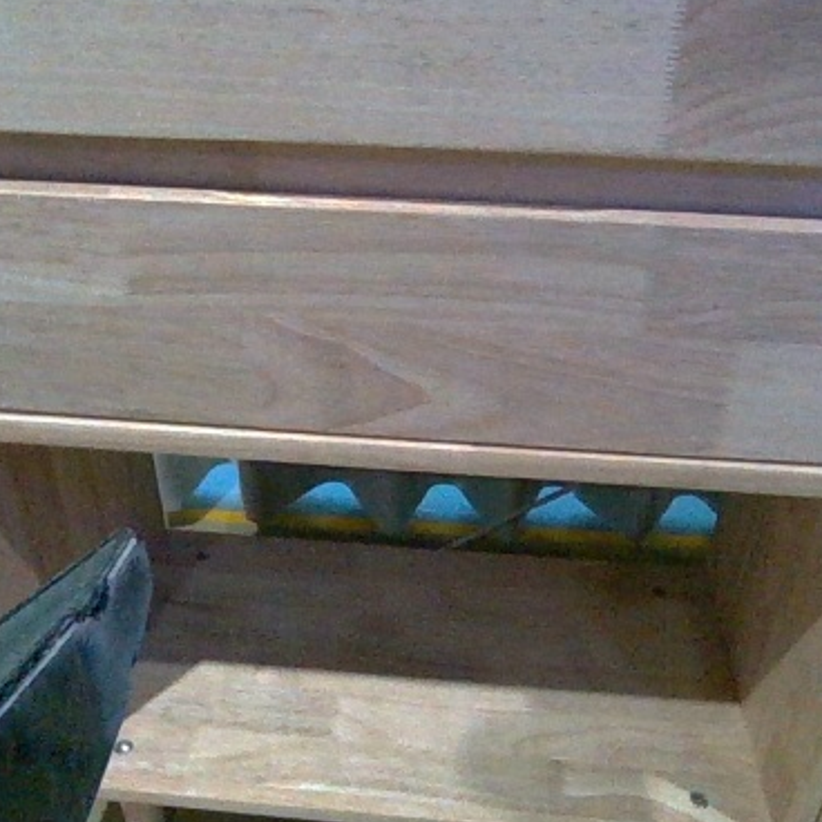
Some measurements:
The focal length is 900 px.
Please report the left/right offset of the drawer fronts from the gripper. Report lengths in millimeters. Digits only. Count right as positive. -8
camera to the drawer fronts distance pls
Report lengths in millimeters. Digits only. 430
